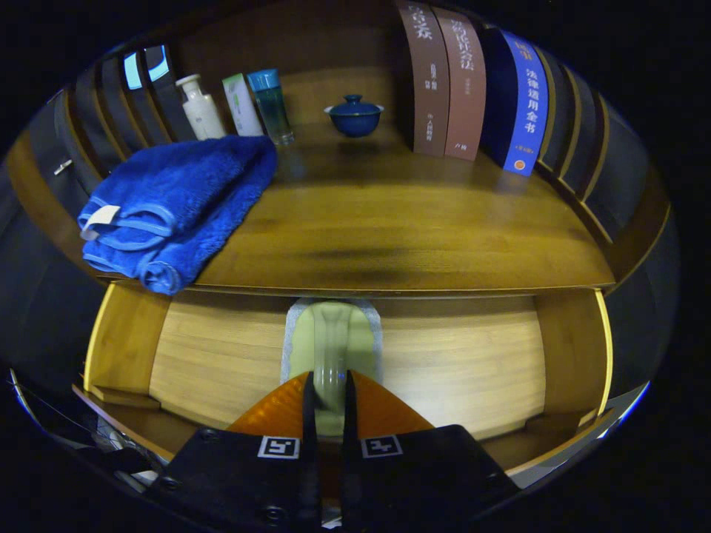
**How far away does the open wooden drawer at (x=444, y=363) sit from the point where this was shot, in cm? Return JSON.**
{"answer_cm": 21.0}

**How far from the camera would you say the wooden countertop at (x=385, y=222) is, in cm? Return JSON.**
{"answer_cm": 17.2}

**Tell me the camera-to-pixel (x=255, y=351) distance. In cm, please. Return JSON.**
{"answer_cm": 22.8}

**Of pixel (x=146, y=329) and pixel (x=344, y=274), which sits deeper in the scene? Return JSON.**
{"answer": "pixel (x=146, y=329)"}

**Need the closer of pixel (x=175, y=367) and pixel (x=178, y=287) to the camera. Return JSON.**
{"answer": "pixel (x=178, y=287)"}

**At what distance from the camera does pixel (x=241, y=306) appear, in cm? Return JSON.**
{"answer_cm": 25.8}

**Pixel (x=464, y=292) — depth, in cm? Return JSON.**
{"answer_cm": 13.5}

